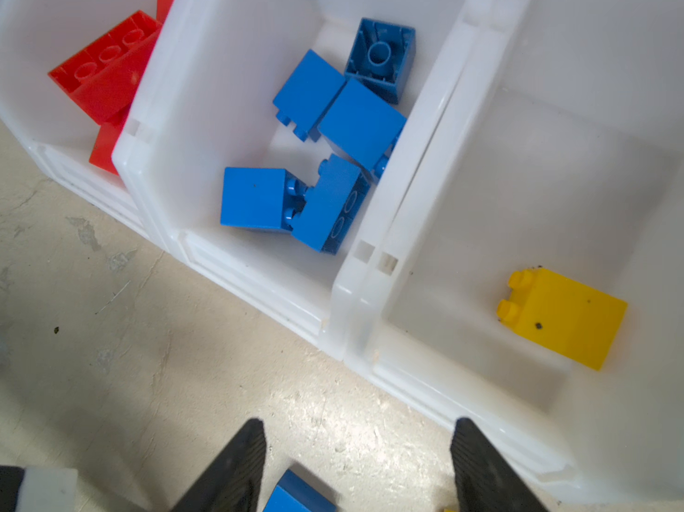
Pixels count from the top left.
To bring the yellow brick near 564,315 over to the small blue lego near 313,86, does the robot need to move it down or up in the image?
up
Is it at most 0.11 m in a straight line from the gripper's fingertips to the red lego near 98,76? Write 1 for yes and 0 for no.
0
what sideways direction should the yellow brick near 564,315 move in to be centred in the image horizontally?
left
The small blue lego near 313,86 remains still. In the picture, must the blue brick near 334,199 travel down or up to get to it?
up
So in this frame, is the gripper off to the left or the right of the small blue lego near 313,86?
right
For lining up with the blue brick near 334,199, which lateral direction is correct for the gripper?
left
